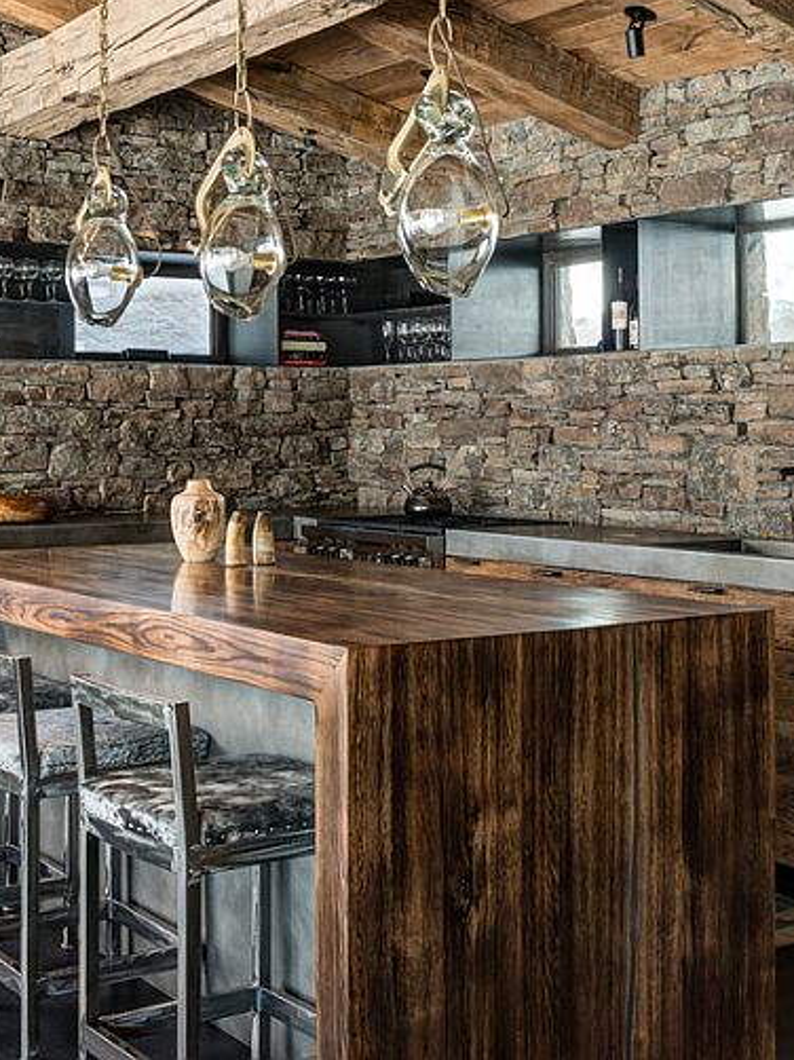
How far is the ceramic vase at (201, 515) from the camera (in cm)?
439.1
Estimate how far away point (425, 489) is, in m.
7.414
